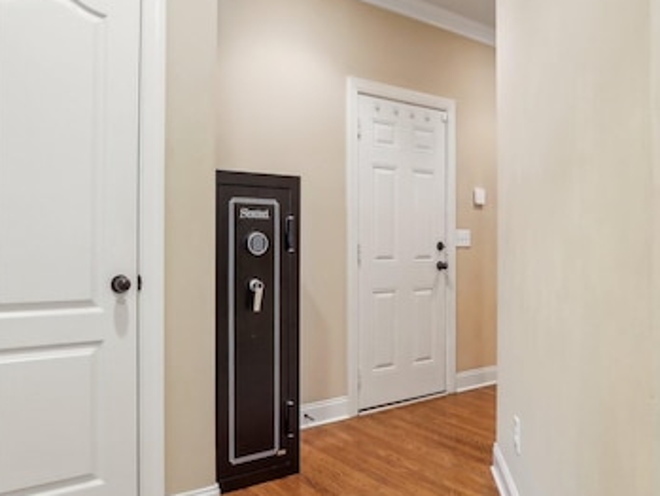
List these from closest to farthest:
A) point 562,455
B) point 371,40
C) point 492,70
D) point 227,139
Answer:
point 562,455 < point 227,139 < point 371,40 < point 492,70

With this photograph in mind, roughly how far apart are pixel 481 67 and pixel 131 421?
11.7ft

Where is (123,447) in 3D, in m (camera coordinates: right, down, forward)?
(-0.74, 0.71, 1.85)

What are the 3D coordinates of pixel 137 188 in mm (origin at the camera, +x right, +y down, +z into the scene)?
(-698, -212, 1918)

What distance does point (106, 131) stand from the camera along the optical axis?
1870 millimetres

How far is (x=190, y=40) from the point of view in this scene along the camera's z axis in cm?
207

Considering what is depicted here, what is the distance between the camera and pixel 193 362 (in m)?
2.02

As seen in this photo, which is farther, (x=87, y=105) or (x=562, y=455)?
(x=87, y=105)

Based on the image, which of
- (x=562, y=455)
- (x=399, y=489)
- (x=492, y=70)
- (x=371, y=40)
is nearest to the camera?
(x=562, y=455)

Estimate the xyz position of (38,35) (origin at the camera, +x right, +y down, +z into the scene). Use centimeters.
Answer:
(-96, -70, 176)

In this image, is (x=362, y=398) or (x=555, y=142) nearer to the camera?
(x=555, y=142)

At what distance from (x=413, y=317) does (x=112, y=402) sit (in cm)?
227

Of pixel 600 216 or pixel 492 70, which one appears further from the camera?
pixel 492 70

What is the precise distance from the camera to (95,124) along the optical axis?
1.85 metres

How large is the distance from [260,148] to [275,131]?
5.8 inches

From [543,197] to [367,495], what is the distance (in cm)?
145

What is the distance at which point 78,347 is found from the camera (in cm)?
179

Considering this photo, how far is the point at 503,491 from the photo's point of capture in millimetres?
2212

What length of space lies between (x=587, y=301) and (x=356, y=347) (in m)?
2.24

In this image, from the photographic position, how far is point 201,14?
2098mm

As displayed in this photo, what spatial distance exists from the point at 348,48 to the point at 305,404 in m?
2.23

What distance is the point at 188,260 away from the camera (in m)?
2.03

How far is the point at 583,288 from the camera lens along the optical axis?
4.07ft
